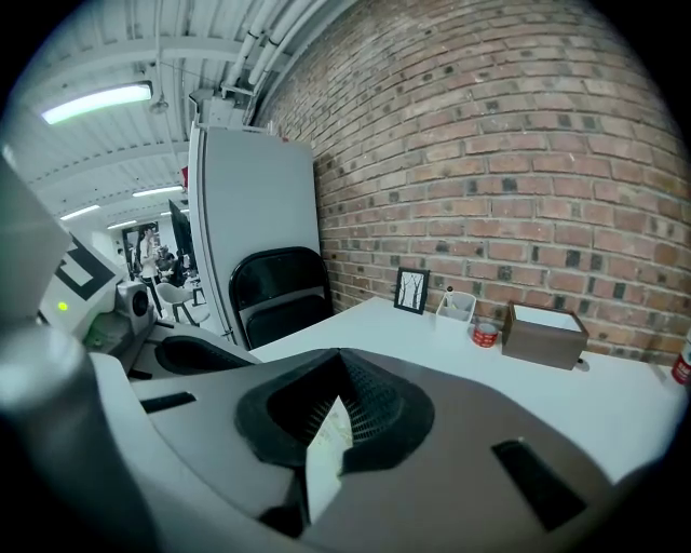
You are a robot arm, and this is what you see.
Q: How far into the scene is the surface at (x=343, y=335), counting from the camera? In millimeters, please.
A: ~456 mm.
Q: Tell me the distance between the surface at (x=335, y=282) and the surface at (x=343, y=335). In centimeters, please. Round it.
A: ~47 cm.
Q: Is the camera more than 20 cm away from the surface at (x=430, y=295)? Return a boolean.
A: True
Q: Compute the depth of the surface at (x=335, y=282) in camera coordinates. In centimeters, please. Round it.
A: ~91 cm.
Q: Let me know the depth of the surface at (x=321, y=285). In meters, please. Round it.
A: ~0.79 m.
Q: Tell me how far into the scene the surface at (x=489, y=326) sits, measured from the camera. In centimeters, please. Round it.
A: ~33 cm.
